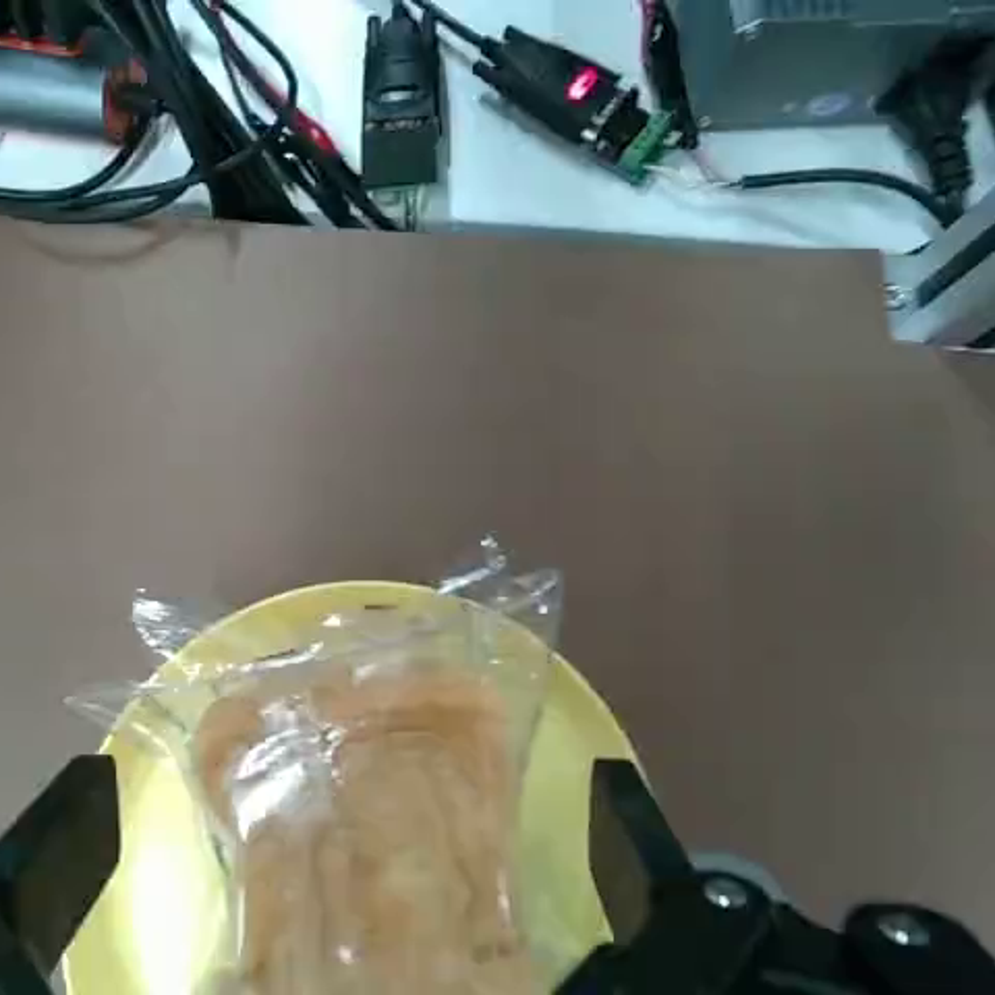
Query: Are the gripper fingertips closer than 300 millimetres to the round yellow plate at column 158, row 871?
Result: yes
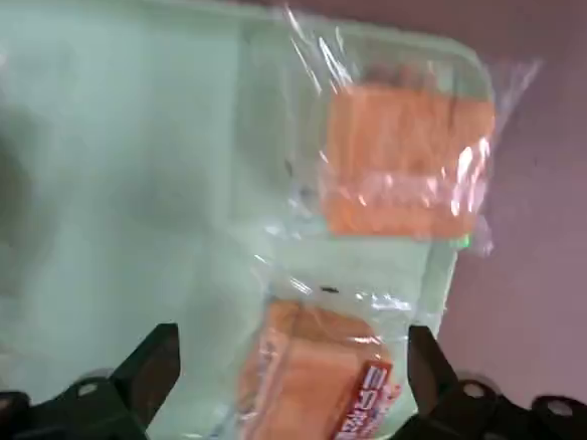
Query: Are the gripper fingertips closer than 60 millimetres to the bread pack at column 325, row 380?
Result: no
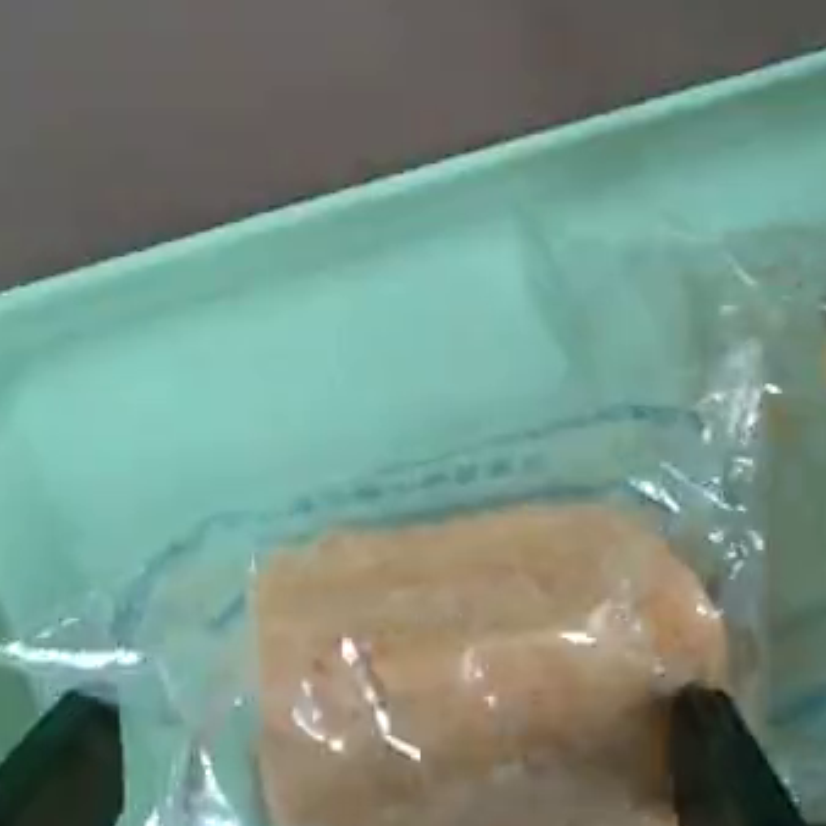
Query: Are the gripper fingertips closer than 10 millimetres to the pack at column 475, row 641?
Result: no
